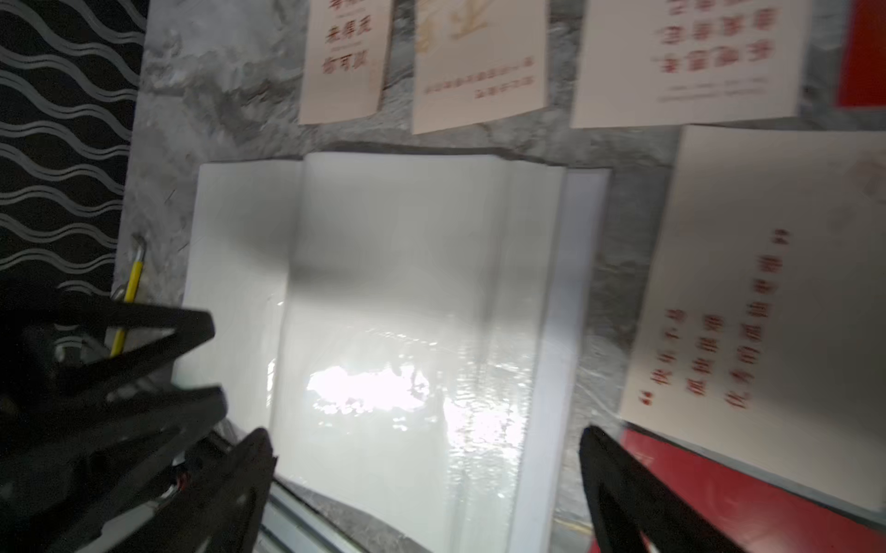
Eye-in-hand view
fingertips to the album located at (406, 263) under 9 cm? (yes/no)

no

